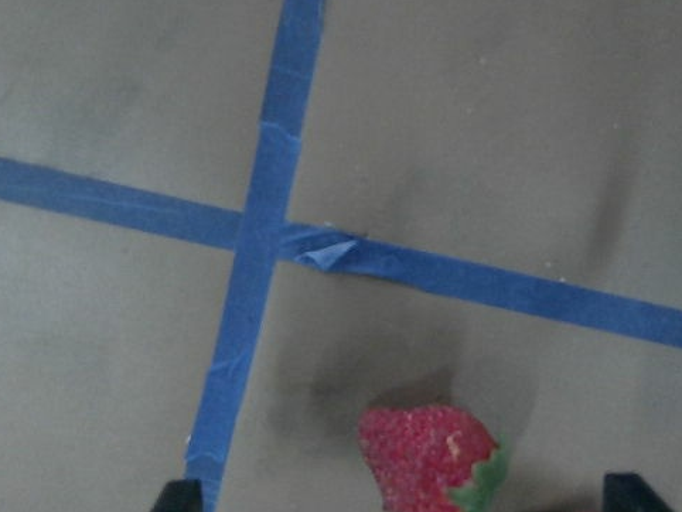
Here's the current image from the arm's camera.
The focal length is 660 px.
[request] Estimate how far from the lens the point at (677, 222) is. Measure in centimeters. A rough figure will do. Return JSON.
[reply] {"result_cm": 16}
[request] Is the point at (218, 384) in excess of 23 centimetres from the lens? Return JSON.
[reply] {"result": false}
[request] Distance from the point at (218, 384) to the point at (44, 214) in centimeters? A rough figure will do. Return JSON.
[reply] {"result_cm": 6}
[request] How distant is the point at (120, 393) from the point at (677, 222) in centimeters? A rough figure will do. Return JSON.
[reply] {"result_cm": 15}
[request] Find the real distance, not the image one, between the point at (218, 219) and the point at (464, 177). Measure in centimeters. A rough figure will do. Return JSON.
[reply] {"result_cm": 6}
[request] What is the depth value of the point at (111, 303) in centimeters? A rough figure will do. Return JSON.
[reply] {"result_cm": 16}
